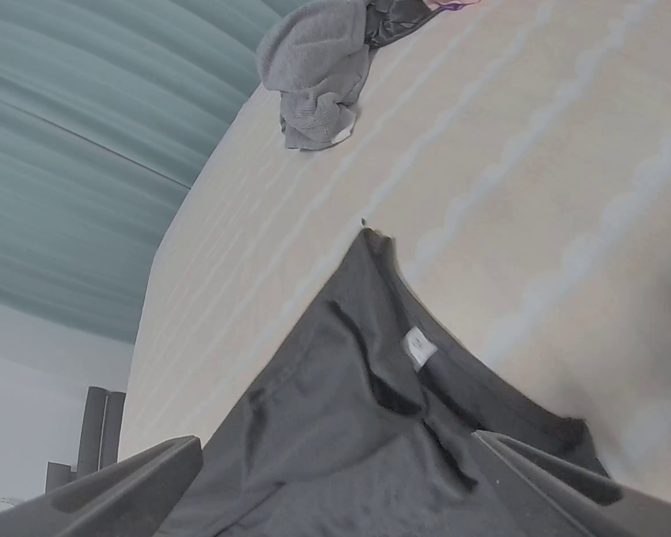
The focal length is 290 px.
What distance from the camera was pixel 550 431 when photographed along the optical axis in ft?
0.313

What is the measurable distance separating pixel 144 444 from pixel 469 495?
700mm

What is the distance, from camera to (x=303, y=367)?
214mm

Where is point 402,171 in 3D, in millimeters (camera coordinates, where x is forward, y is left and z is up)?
(235, -55, 79)

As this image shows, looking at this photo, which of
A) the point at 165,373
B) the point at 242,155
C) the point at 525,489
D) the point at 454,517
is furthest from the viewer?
the point at 242,155

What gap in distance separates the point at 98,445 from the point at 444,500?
2.533 meters

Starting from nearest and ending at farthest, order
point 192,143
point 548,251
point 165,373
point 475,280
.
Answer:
point 548,251 → point 475,280 → point 165,373 → point 192,143

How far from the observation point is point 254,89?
130.0 centimetres

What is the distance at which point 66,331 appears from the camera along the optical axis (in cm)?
182.0

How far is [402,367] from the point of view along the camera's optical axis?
0.505ft

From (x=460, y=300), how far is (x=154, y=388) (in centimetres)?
67.7

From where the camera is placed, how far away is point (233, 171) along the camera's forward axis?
688mm

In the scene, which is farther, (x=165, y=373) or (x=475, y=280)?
(x=165, y=373)

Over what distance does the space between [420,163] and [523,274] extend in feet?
0.407

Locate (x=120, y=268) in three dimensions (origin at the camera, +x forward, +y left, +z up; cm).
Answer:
(173.5, 146.2, 2.4)

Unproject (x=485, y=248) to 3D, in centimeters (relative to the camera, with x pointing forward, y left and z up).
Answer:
(15.9, -8.6, 1.2)

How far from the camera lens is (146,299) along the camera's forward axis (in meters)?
1.118

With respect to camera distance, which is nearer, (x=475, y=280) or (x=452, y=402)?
(x=452, y=402)

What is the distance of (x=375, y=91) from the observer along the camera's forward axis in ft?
1.057

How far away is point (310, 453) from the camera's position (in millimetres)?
167

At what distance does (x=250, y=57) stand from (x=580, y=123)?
149.6 cm

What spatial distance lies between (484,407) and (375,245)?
12.9cm
